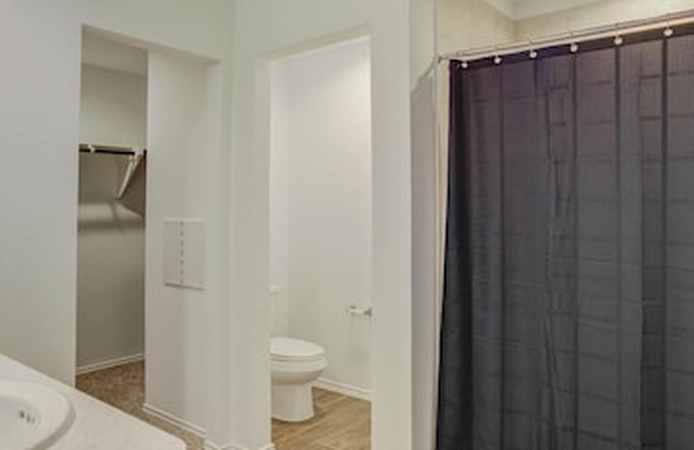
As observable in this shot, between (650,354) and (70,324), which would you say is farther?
(70,324)

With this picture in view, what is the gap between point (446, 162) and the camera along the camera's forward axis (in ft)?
7.44

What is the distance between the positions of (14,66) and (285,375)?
6.95ft

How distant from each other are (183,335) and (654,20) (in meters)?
2.65

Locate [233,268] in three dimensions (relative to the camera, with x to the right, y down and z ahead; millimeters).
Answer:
(-605, 228, 2732)

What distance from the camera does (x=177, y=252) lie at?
2.96 m

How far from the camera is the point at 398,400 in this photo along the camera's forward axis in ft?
7.06

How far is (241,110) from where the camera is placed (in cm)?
271

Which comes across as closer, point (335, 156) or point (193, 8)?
point (193, 8)

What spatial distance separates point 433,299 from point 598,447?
806 mm

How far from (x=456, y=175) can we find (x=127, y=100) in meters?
3.27

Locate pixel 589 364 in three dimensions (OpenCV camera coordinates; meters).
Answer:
(0.89, 0.51, 1.93)

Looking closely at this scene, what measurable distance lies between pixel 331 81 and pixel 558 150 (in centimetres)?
217

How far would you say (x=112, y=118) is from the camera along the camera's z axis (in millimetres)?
4251

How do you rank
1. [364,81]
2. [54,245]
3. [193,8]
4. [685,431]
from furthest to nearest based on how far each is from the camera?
[364,81]
[193,8]
[54,245]
[685,431]

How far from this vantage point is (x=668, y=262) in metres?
1.78

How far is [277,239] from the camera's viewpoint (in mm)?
4064

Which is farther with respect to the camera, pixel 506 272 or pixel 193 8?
pixel 193 8

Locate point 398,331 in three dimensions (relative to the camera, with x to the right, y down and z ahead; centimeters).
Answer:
(21, 44, 215)

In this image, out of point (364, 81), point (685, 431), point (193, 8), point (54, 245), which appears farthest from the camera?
point (364, 81)

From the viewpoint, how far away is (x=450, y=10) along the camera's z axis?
2373mm

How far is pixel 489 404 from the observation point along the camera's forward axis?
216cm

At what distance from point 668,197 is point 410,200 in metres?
0.90
